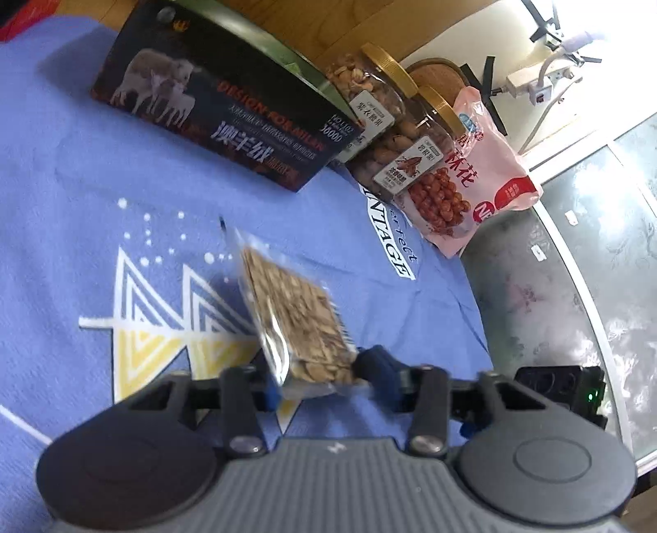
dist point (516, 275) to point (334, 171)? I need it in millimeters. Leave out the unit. 495
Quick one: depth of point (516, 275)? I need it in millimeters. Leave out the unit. 611
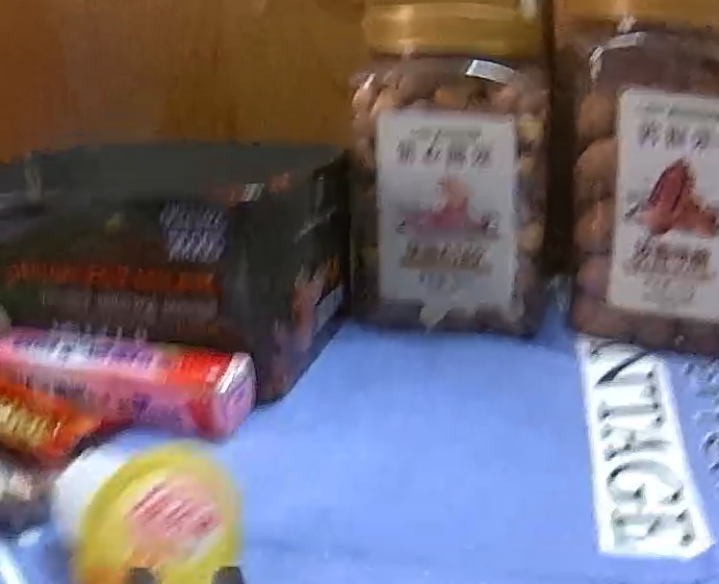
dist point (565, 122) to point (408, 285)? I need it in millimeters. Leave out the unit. 115
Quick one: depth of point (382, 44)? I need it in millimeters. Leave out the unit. 337
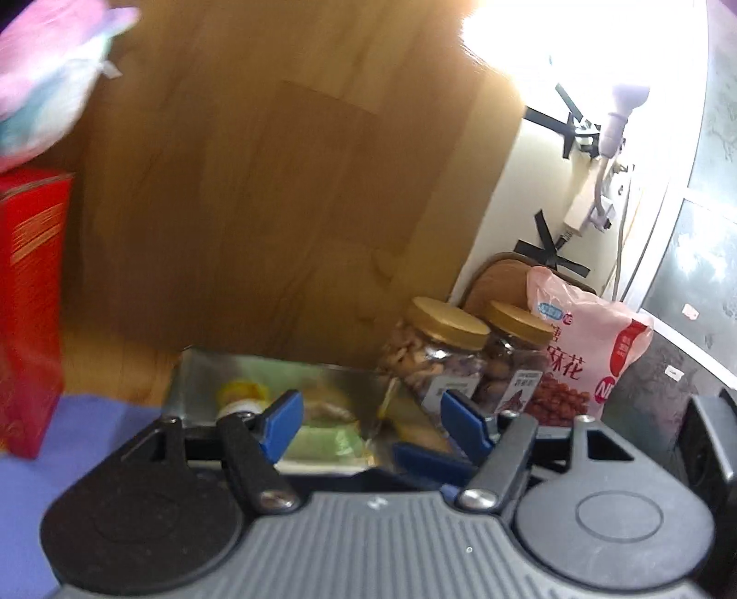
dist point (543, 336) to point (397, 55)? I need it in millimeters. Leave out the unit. 342
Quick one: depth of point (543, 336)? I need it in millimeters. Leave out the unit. 375
